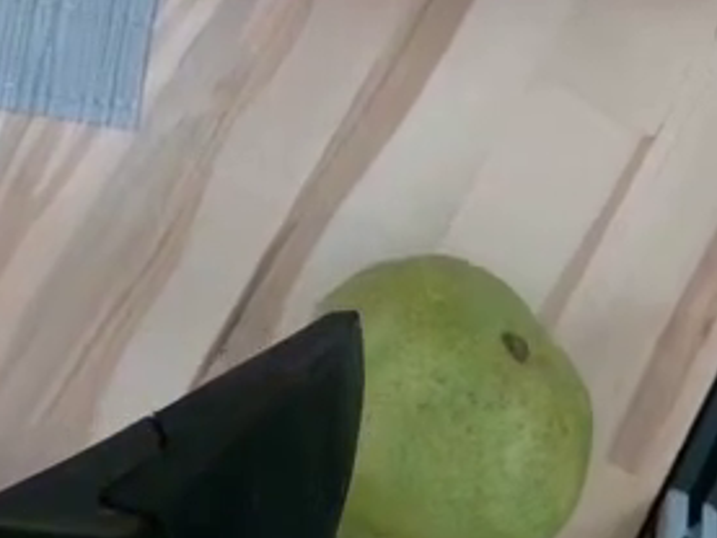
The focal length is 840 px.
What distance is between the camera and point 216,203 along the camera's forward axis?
0.256m

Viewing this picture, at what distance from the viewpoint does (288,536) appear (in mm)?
86

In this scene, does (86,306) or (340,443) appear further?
(86,306)

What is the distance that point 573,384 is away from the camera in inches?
8.39

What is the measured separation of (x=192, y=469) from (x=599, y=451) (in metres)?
0.219

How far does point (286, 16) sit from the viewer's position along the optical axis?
0.253 meters

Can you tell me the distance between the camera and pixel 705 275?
26.2cm

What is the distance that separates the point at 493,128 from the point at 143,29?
10.6 cm

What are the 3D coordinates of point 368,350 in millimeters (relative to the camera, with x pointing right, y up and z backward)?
(3, -18, -198)

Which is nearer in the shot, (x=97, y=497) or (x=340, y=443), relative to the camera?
(x=97, y=497)

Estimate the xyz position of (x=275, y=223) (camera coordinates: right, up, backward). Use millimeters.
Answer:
(-23, 14, -257)

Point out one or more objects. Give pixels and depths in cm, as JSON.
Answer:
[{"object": "pear", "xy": [446, 417], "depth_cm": 19.2}]

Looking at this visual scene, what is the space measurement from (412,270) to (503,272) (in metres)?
0.052

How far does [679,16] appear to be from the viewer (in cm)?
25.6

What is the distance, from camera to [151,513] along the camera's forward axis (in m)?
0.064

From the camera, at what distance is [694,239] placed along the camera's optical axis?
261 mm

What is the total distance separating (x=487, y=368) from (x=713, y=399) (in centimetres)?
11.2

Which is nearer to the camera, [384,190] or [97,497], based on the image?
[97,497]
